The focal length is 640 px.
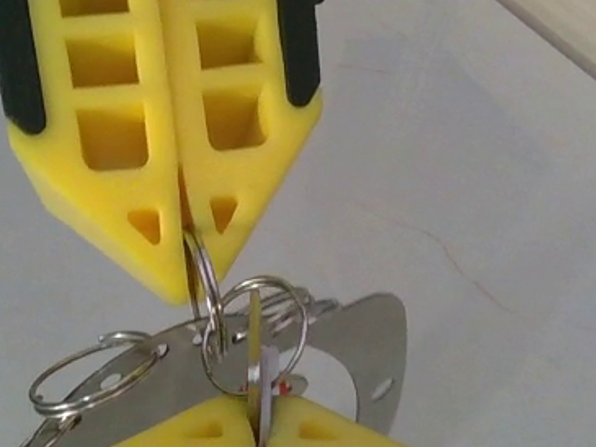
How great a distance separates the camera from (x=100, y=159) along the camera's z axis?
108mm

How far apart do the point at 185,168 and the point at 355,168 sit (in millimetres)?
382

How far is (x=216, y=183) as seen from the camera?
103 mm

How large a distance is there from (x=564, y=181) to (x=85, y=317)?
14.86 inches

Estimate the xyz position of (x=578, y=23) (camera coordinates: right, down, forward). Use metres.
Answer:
(0.303, -0.217, 0.705)

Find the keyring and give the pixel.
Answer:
(376, 345)

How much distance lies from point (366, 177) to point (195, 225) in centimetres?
37.8

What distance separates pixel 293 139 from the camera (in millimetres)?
106

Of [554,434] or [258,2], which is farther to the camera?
[554,434]

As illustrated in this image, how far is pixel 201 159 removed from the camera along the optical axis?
0.335ft

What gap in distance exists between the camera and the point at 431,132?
1.744 feet

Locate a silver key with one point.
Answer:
(258, 372)

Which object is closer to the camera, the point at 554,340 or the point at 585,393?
the point at 585,393

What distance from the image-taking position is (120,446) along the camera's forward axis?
75mm

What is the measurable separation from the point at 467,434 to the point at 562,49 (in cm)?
53.3

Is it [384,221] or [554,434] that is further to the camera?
[384,221]

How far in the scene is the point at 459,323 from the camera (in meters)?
0.388

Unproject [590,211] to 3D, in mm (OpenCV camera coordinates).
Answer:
(218, -10, 494)

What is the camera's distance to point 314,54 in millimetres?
106
